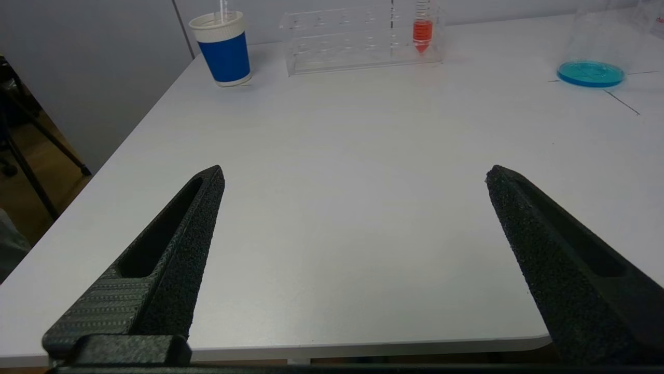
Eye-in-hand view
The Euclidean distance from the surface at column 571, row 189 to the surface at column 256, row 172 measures 29.3 centimetres.
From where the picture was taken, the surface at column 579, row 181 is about 29.3 centimetres away.
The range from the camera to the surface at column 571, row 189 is 28.6 centimetres.
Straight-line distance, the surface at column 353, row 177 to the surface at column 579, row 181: 20.1 centimetres.
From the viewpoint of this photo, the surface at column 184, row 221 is 9.0 centimetres away.
